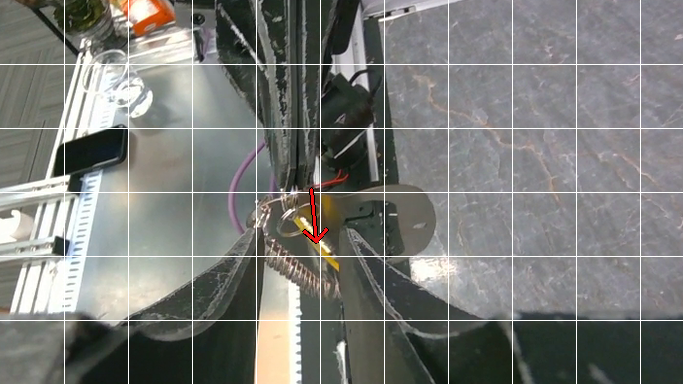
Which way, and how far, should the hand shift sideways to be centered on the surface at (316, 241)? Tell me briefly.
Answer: Around 6 millimeters to the right.
